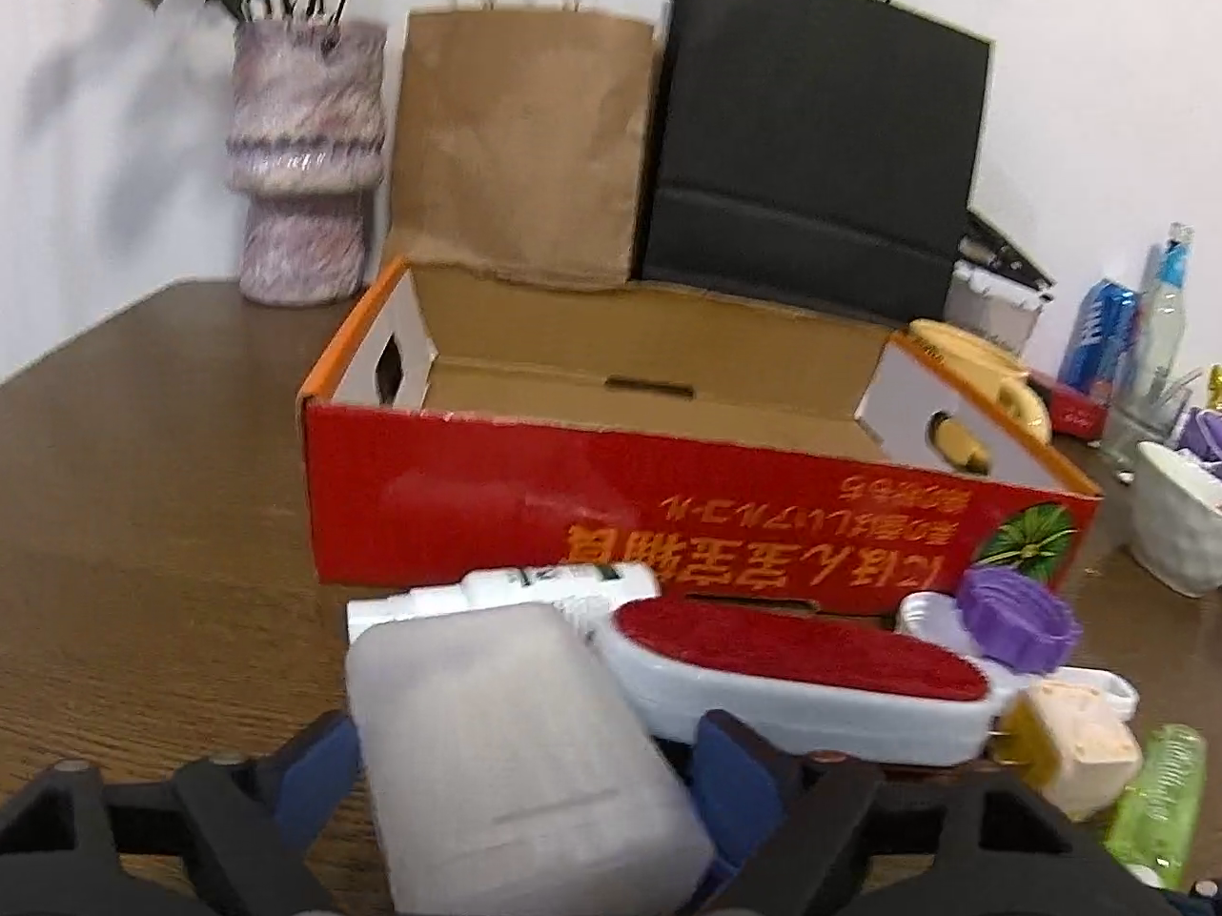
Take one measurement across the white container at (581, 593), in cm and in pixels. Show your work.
Real size: about 9.6 cm
Opposite edges: (346, 610), (655, 596)
Apparent size = sqrt((655 - 346)^2 + (610 - 596)^2) = 309 px
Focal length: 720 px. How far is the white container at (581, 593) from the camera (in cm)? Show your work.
Distance from the camera = focal length * real size / apparent size = 720 * 9.6 / 309 = 22.4 cm
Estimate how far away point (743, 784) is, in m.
0.118
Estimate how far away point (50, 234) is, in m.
0.605
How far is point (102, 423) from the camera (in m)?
0.342
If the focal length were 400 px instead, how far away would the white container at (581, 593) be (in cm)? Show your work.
Distance from the camera = focal length * real size / apparent size = 400 * 9.6 / 309 = 12.4 cm
